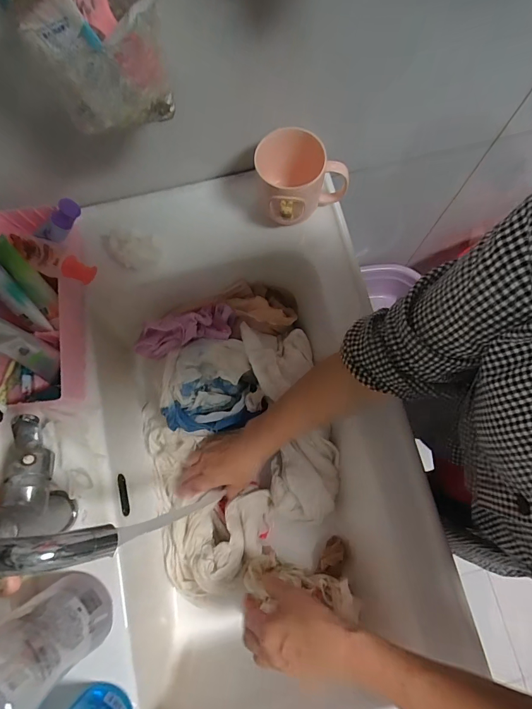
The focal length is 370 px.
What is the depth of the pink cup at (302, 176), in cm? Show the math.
Edge pixels: (294, 127), (294, 224)
Physical size ≈ 12.2 cm
Apparent size = 224 − 127 = 97 px
Depth = focal length × physical size / apparent size = 370 × 12.2 / 97 = 46.5 cm
